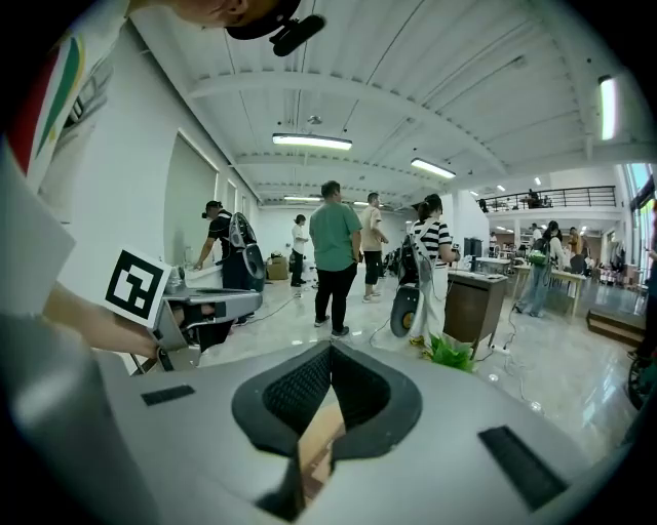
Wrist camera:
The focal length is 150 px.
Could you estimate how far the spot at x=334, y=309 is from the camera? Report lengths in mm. approximately 1635 mm
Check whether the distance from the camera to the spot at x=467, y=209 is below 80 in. no
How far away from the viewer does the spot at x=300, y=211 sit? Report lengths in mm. approximately 5036 mm
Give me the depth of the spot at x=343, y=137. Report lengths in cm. approximately 225 cm
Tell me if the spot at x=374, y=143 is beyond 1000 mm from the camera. yes
